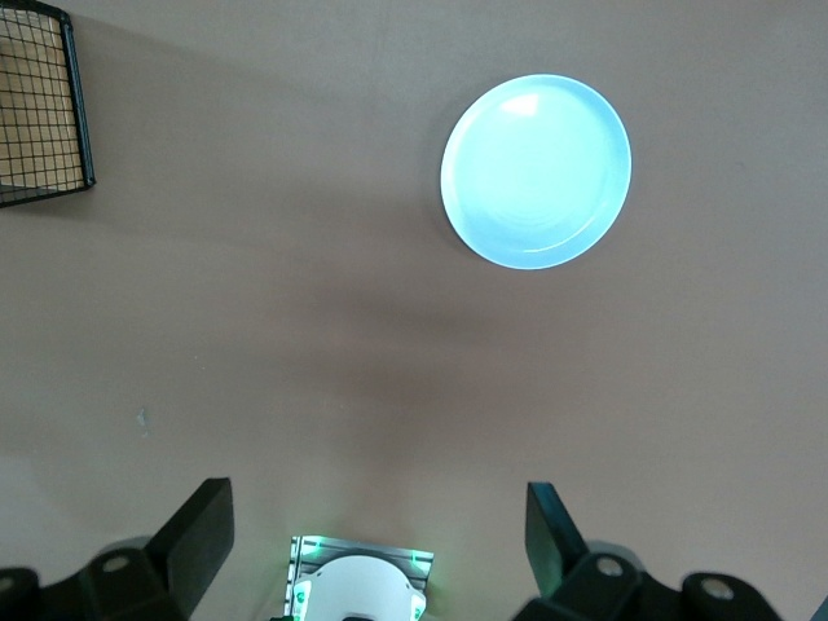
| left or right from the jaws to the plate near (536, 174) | Right |
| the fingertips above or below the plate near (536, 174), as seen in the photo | Below |
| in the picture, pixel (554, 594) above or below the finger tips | Below |
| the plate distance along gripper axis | 35.9 cm |
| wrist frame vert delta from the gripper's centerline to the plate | Up 15.9 cm |
